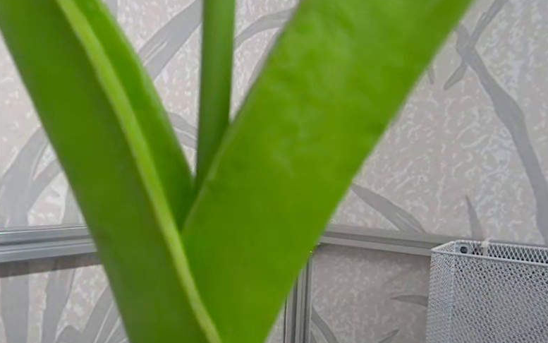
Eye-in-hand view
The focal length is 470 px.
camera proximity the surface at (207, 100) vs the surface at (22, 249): surface at (207, 100)
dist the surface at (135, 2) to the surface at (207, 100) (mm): 582
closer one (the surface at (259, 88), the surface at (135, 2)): surface at (259, 88)
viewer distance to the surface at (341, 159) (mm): 65
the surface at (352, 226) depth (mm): 814
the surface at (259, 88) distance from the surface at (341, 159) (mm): 14
